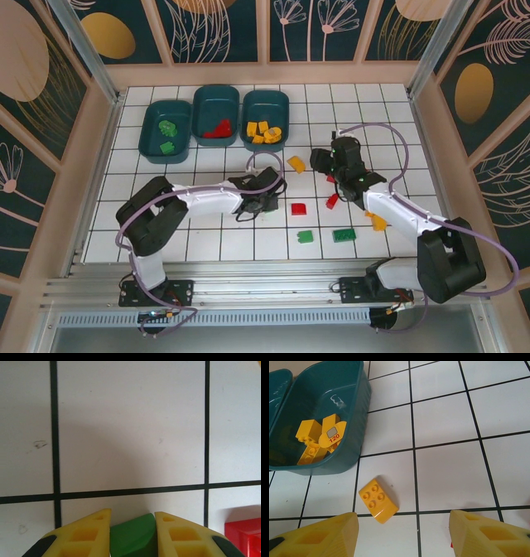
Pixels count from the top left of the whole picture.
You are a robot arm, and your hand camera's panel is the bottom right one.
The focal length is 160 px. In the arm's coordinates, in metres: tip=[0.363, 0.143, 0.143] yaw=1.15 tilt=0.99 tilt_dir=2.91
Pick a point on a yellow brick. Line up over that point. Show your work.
Yellow brick: at (378, 500)
Spot straight below the gripper: (432, 535)
Error right in the picture ≈ -0.066 m
Error up in the picture ≈ 0.044 m
Picture right, in the arm's axes = (cos(yaw), sin(yaw)) = (cos(1.15), sin(1.15)) = (0.408, 0.913)
Picture up, in the arm's axes = (-sin(yaw), cos(yaw)) = (-0.913, 0.408)
Move = error right * picture right + error up * picture up = -0.066 * (0.408, 0.913) + 0.044 * (-0.913, 0.408) = (-0.067, -0.042) m
Target = tip + move = (0.363, 0.143) + (-0.067, -0.042) = (0.296, 0.101) m
Distance to move = sqrt((-0.067)^2 + (-0.042)^2) = 0.079 m
Lined up before moving (within 0.02 m)? 0.079 >= 0.02, so no
